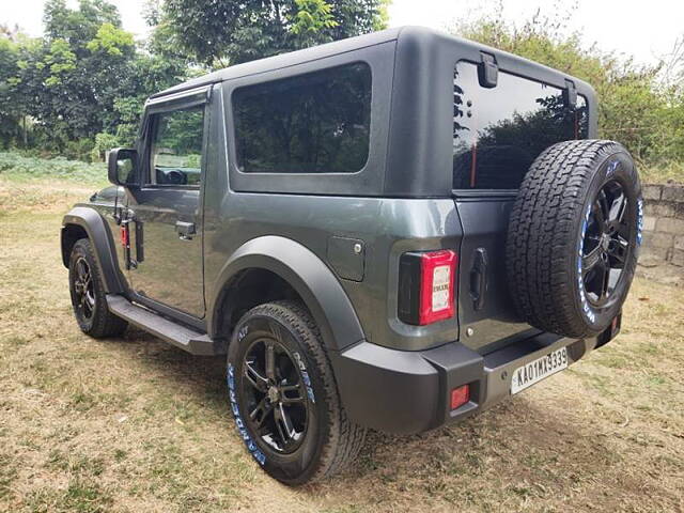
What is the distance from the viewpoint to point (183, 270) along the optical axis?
293 cm

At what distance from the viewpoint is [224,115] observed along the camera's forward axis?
8.59ft

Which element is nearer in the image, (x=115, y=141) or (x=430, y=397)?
(x=430, y=397)

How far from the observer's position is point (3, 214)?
37.7 feet

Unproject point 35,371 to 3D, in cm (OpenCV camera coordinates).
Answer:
(-208, 78, 337)

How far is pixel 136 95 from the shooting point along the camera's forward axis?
29234 millimetres

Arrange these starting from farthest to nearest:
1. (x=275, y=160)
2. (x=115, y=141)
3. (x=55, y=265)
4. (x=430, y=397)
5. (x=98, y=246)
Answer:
(x=115, y=141) > (x=55, y=265) > (x=98, y=246) > (x=275, y=160) > (x=430, y=397)

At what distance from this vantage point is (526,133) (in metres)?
2.32

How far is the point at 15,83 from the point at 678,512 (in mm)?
37372

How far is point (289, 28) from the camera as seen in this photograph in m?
13.8

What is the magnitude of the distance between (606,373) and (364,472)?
220 cm

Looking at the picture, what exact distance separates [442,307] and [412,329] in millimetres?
152

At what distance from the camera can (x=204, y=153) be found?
2.74 m

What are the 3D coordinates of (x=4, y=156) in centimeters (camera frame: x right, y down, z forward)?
(-1527, -452, 2253)

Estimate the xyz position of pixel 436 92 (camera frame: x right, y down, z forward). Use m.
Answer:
(0.34, -0.60, 1.81)

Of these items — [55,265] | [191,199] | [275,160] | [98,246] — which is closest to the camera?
[275,160]

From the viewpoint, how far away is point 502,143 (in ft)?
7.17

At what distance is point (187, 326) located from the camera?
302 cm

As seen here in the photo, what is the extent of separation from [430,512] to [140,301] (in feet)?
7.79

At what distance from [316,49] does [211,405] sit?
209 cm

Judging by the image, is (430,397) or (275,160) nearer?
(430,397)

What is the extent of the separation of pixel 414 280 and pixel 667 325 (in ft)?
13.4

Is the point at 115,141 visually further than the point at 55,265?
Yes
